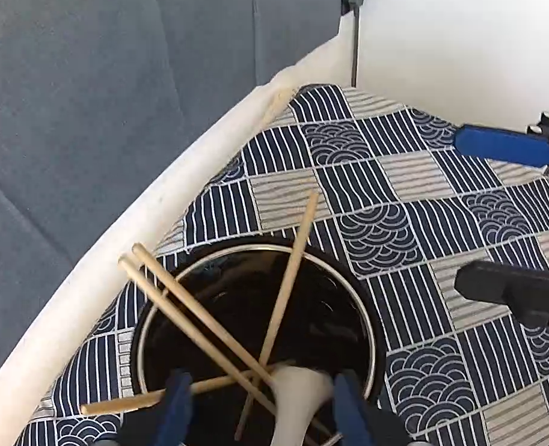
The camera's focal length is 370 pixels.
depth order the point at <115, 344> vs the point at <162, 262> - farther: the point at <162, 262>
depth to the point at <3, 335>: 28.2 centimetres
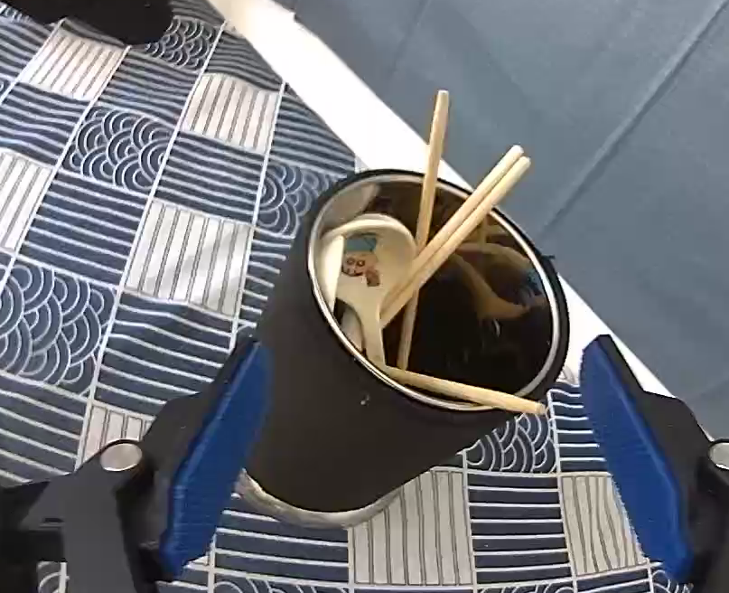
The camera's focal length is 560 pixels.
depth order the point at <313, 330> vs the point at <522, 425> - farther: the point at <522, 425>
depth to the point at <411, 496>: 31.3 centimetres
